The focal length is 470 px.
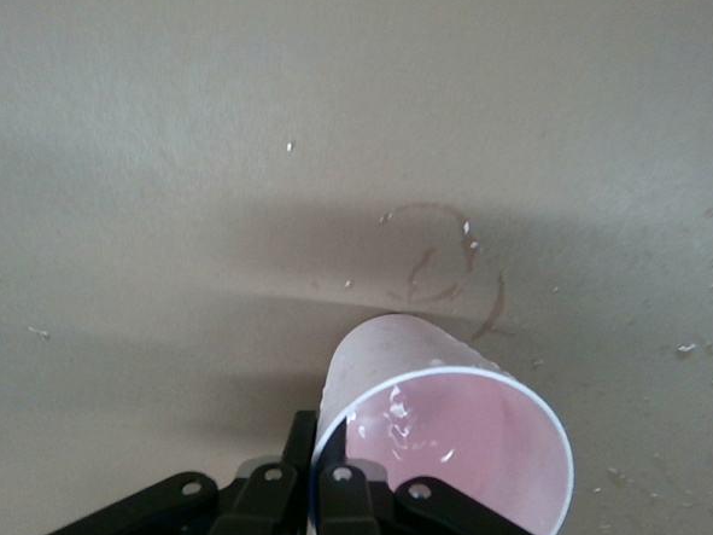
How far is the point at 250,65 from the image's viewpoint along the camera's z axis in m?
0.190

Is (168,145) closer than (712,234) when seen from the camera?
Yes

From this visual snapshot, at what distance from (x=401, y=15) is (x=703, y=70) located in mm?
133

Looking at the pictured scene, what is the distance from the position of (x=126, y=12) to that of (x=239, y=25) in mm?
44

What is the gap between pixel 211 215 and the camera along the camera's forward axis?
7.81 inches

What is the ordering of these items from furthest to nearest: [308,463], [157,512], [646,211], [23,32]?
[646,211], [23,32], [308,463], [157,512]

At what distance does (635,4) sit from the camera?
0.198m

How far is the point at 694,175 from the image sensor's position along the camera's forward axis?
212 mm

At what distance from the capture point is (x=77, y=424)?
20.9cm

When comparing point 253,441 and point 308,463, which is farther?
point 253,441

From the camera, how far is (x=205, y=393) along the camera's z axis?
0.211 metres

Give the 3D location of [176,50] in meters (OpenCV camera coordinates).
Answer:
(-0.072, -0.087, 0.187)

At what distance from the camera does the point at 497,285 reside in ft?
0.699

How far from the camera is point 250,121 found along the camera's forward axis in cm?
19.3

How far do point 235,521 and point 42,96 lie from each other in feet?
0.601

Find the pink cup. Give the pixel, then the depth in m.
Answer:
(448, 437), 0.193 m

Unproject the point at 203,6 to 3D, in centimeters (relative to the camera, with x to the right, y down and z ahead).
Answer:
(-6.1, -10.3, 18.5)

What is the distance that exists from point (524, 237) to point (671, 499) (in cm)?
16.2
